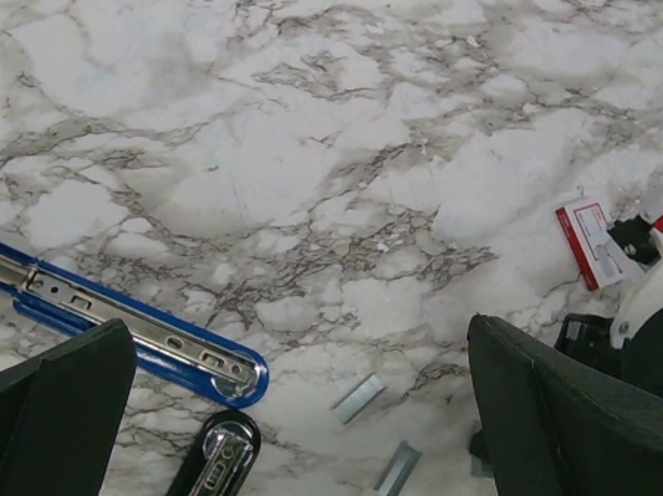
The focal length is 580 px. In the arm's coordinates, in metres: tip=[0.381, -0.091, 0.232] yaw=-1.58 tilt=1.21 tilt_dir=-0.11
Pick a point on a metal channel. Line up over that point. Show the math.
Metal channel: at (164, 339)
Spot straight below the gripper: (219, 399)
Offset right in the picture ~ -0.034 m
Offset up in the picture ~ 0.031 m
Picture right, in the arm's axes = (cos(yaw), sin(yaw)) = (cos(-1.58), sin(-1.58)) = (-0.009, -1.000)
Picture up, in the arm's axes = (-sin(yaw), cos(yaw)) = (1.000, -0.009)
Move = offset right * picture right + offset up * picture up = -0.034 * (-0.009, -1.000) + 0.031 * (1.000, -0.009) = (0.031, 0.034) m
Target = tip + move = (0.381, -0.091) + (0.031, 0.034) = (0.412, -0.057) m
Length of the move = sqrt(0.031**2 + 0.034**2) = 0.046 m
Lined up before moving (within 0.02 m)? 0.046 >= 0.02, so no
